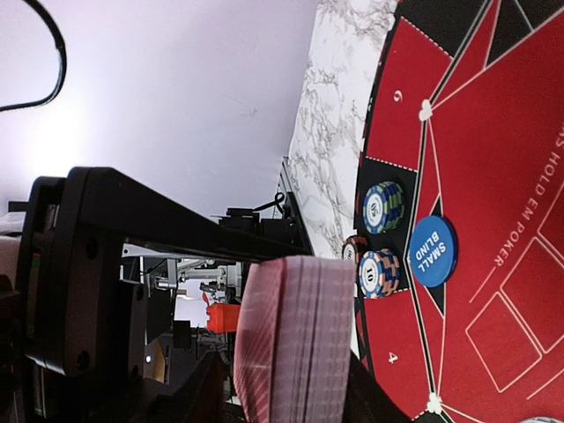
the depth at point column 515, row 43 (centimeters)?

11.0cm from the camera.

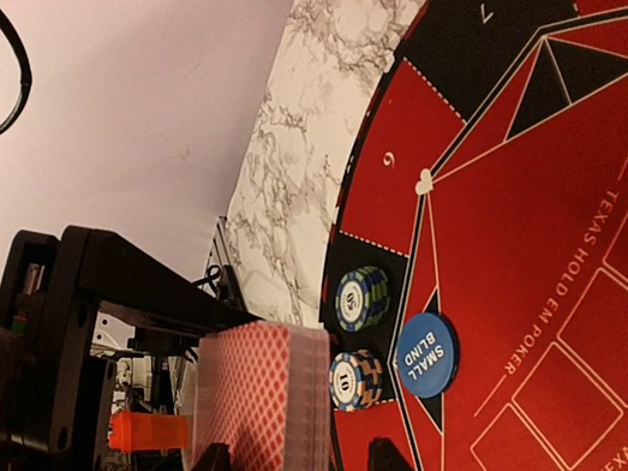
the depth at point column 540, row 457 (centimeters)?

14.5cm from the camera.

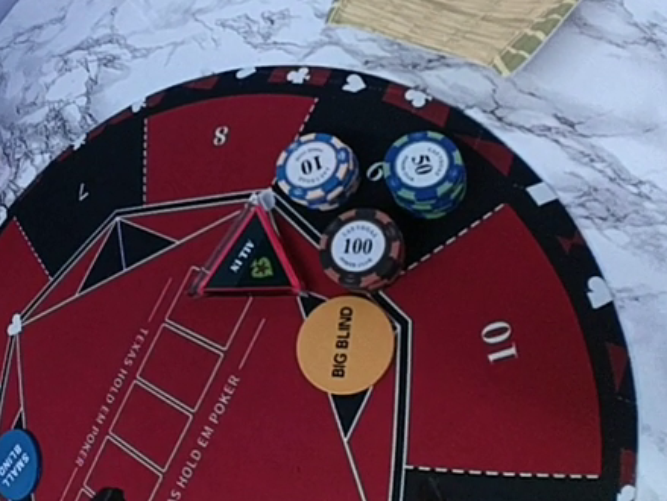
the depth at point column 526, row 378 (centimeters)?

22.2cm from the camera.

